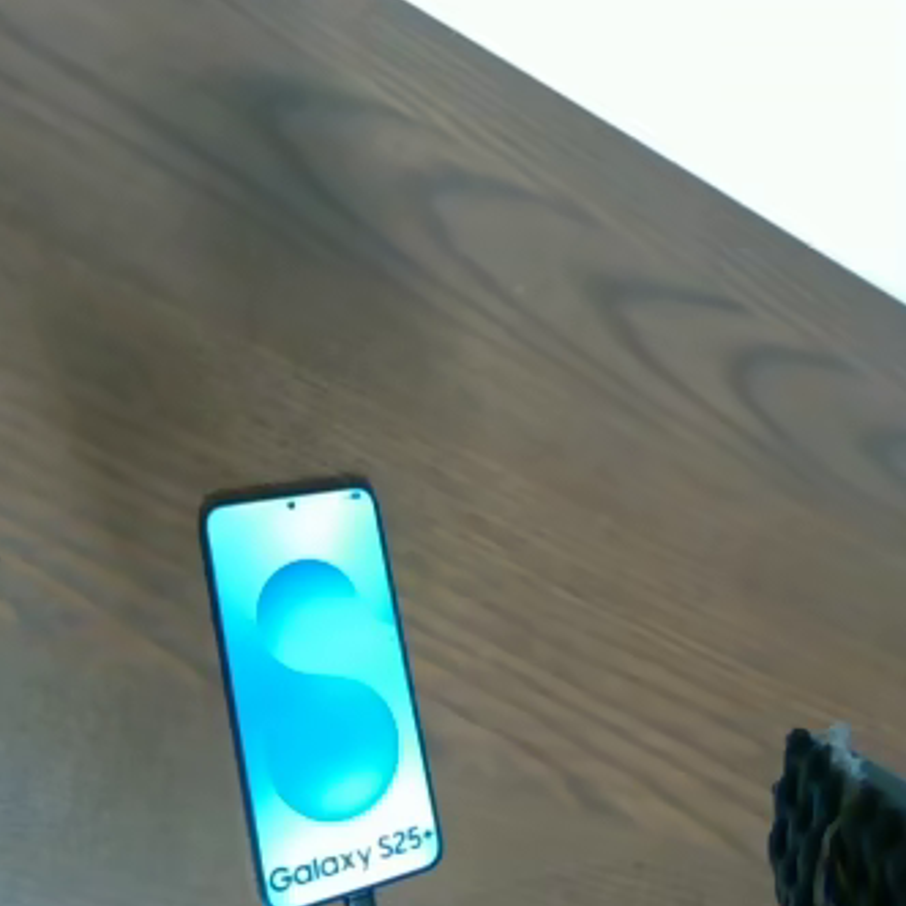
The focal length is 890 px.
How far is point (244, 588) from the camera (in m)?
0.346
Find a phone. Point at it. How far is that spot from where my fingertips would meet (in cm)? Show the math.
Where the fingertips would meet: pixel (369, 792), depth ≈ 9.5 cm
Phone: pixel (301, 585), depth ≈ 35.4 cm
Forward = object depth − fingertip depth = 35.4 − 9.5 = 25.9 cm
Right of the fingertips ≈ -3.0 cm
Down from the fingertips ≈ 0.9 cm
Total distance = √(forward² + right² + down²) = √(25.9² + (-3.0)² + 0.9²) = 26.1 cm
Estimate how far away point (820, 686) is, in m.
0.460
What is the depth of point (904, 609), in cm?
49.6
